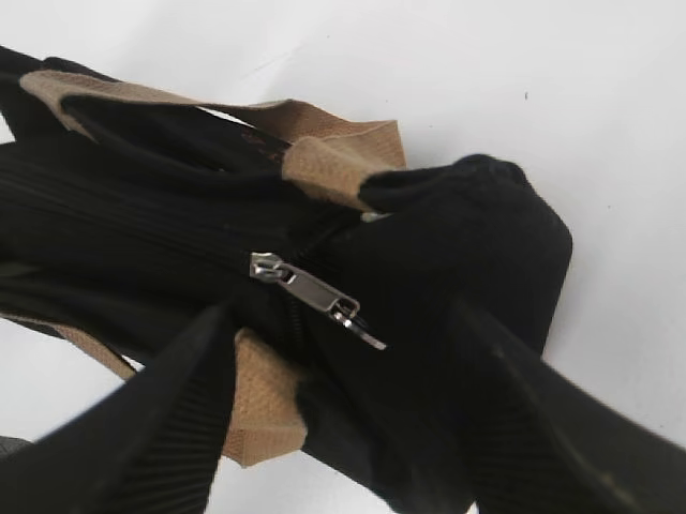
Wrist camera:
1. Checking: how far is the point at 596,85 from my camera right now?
315 mm.
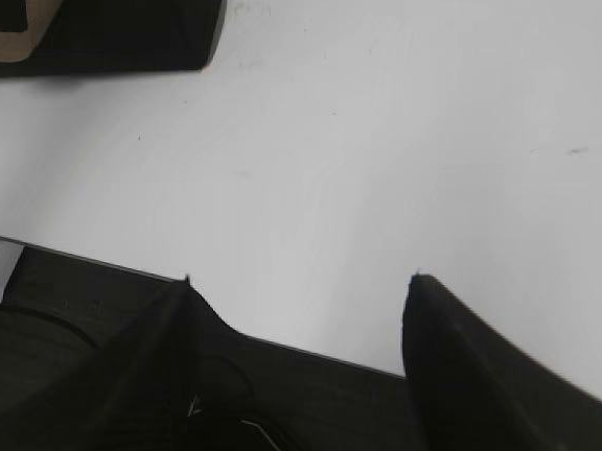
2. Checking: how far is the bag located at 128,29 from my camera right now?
371 mm.
